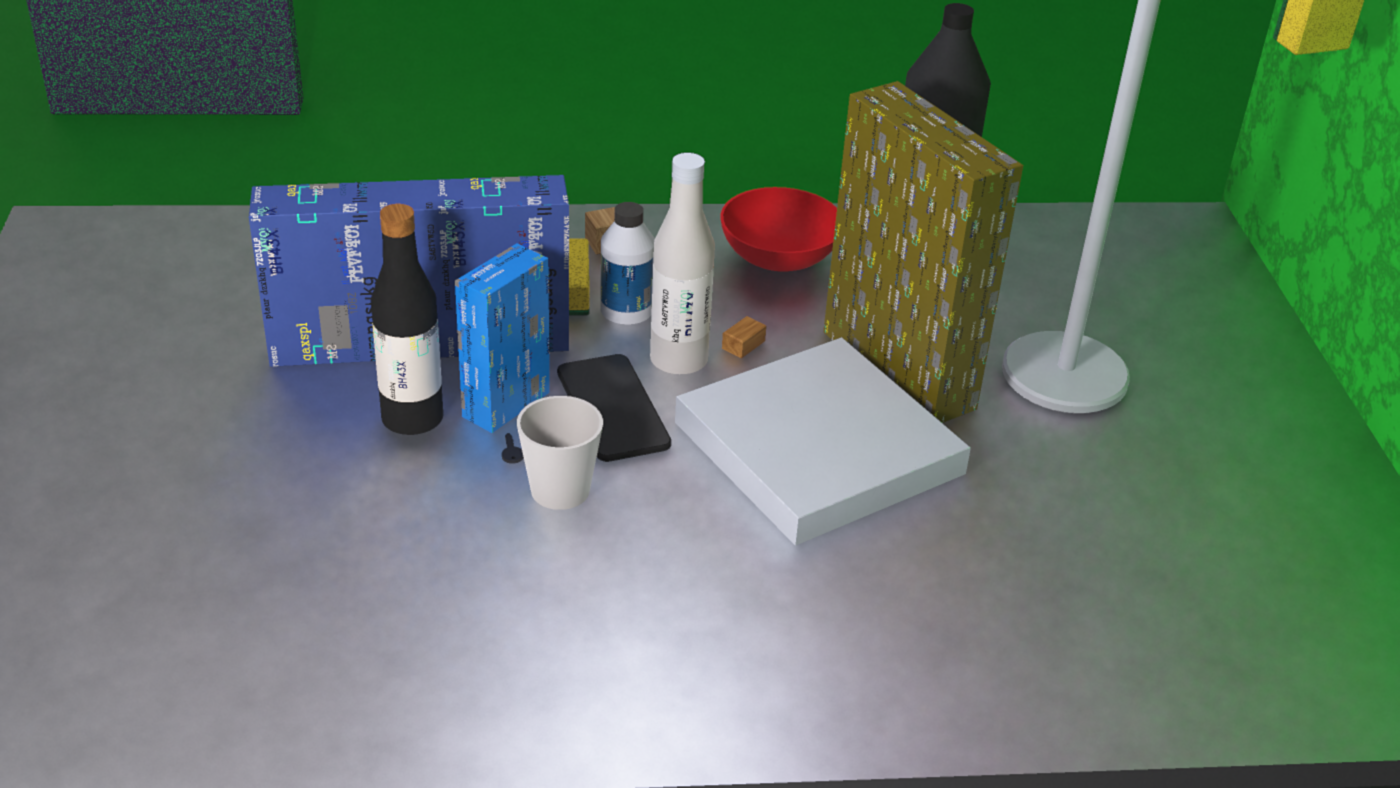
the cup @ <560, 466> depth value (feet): 5
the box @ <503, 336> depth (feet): 5
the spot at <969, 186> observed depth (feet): 5
